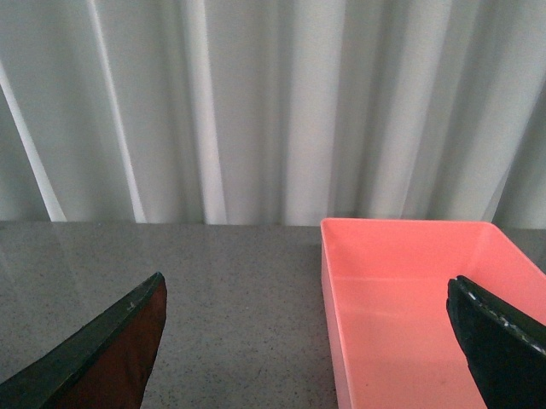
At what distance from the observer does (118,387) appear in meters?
0.077

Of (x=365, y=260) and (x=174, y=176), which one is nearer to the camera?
(x=365, y=260)

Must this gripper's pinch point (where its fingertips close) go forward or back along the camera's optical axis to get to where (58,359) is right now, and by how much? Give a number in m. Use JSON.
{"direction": "back", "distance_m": 0.034}

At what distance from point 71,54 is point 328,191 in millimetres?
494

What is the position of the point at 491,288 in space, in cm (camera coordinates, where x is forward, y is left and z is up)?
(47.0, -30.5, -11.2)

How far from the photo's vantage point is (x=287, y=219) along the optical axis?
0.687 metres

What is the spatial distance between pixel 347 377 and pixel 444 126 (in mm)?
495

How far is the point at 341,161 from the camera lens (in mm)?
629

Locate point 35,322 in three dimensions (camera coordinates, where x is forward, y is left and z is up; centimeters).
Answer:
(45.9, 32.5, -15.6)

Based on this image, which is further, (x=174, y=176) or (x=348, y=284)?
(x=174, y=176)

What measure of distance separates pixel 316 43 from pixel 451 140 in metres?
0.306

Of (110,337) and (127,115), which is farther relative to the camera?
(127,115)

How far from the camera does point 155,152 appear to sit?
620mm

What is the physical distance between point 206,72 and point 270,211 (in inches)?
11.45

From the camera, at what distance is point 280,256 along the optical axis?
59.3cm

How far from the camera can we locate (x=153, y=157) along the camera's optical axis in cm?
62.0

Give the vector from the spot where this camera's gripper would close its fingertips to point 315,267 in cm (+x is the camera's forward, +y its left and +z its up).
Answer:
(46.5, -6.2, -7.5)

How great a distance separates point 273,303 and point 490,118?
46.6cm

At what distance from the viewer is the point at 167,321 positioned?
0.462m

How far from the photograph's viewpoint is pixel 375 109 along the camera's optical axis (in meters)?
0.584

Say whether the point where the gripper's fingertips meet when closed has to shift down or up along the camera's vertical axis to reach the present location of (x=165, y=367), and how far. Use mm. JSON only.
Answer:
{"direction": "down", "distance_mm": 167}

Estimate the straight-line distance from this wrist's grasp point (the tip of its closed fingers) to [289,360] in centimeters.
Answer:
34.8

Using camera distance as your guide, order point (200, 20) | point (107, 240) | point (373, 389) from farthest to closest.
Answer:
point (107, 240)
point (200, 20)
point (373, 389)

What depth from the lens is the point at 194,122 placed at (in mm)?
591

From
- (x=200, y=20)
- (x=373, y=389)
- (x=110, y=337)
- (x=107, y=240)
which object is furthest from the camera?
(x=107, y=240)

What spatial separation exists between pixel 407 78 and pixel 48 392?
58.1cm

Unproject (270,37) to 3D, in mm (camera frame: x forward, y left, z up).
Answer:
(525, 4, 267)
